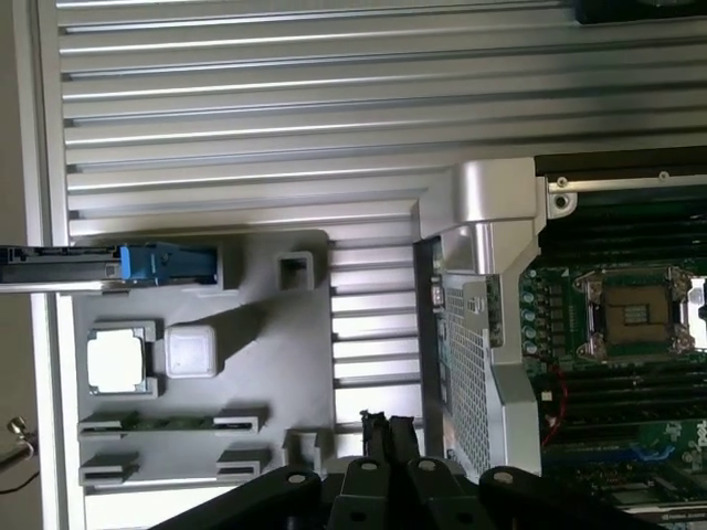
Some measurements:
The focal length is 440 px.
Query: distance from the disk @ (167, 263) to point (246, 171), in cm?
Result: 15.4 cm
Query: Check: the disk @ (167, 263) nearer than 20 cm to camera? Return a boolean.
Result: false
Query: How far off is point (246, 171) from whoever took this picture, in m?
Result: 0.374 m
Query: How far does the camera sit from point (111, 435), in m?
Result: 0.339 m
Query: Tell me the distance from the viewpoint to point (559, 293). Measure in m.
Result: 0.351 m
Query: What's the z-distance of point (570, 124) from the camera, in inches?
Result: 14.9 in
